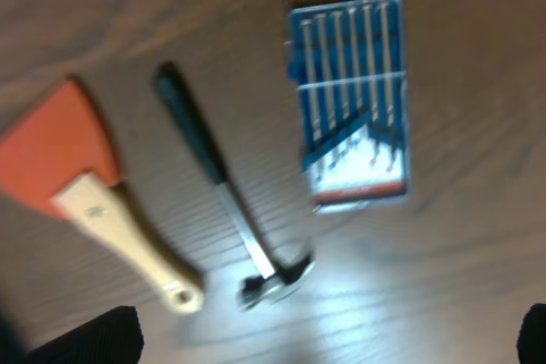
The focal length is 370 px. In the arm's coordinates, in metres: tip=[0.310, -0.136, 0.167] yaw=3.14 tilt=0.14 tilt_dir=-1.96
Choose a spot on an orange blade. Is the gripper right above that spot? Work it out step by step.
Orange blade: pixel (56, 146)
Spot straight below the gripper: (300, 177)
Error right in the image ≈ -0.168 m
Error up in the image ≈ 0.024 m
Image right, in the arm's axes = (cos(yaw), sin(yaw)) = (cos(3.14), sin(3.14)) = (-1.000, 0.002)
Image up, in the arm's axes = (-sin(yaw), cos(yaw)) = (-0.002, -1.000)
Move = error right × image right + error up × image up = -0.168 × (-1.000, 0.002) + 0.024 × (-0.002, -1.000) = (0.168, -0.024) m
Goal = tip + move = (0.310, -0.136) + (0.168, -0.024) = (0.478, -0.160) m
Length of the move = √(0.168² + (-0.024)²) = 0.170 m
Lined up (within 0.02 m)? 0.170 ≥ 0.02, so no
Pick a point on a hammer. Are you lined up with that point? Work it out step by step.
Hammer: pixel (269, 285)
Spot straight below the gripper: (300, 177)
Error right in the image ≈ -0.027 m
Error up in the image ≈ -0.089 m
Image right, in the arm's axes = (cos(yaw), sin(yaw)) = (cos(3.14), sin(3.14)) = (-1.000, 0.002)
Image up, in the arm's axes = (-sin(yaw), cos(yaw)) = (-0.002, -1.000)
Move = error right × image right + error up × image up = -0.027 × (-1.000, 0.002) + (-0.089) × (-0.002, -1.000) = (0.027, 0.089) m
Goal = tip + move = (0.310, -0.136) + (0.027, 0.089) = (0.337, -0.047) m
Length of the move = √(0.027² + 0.089²) = 0.093 m
Lined up (within 0.02 m)? 0.093 ≥ 0.02, so no
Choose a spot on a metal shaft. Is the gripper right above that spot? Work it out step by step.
Metal shaft: pixel (246, 227)
Spot straight below the gripper: (300, 177)
Error right in the image ≈ -0.042 m
Error up in the image ≈ -0.039 m
Image right, in the arm's axes = (cos(yaw), sin(yaw)) = (cos(3.14), sin(3.14)) = (-1.000, 0.002)
Image up, in the arm's axes = (-sin(yaw), cos(yaw)) = (-0.002, -1.000)
Move = error right × image right + error up × image up = -0.042 × (-1.000, 0.002) + (-0.039) × (-0.002, -1.000) = (0.042, 0.039) m
Goal = tip + move = (0.310, -0.136) + (0.042, 0.039) = (0.352, -0.097) m
Length of the move = √(0.042² + 0.039²) = 0.057 m
Lined up (within 0.02 m)? 0.057 ≥ 0.02, so no
